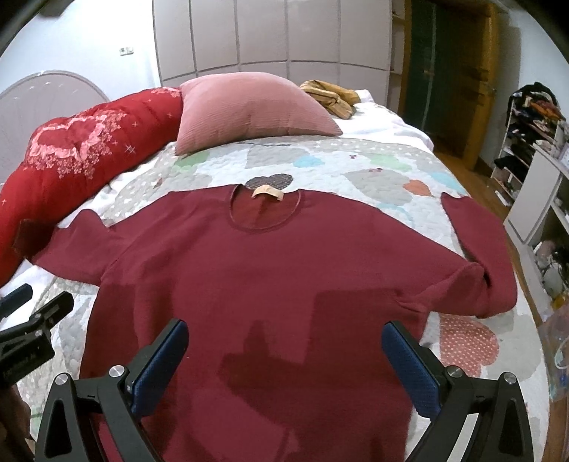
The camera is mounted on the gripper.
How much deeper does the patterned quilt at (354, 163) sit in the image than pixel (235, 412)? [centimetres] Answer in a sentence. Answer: The gap is 30 centimeters.
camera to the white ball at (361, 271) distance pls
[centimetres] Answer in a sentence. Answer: This photo doesn't show any white ball.
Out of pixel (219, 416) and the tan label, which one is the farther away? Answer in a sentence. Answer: It would be the tan label.
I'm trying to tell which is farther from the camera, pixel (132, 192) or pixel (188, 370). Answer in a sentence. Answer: Pixel (132, 192) is more distant.
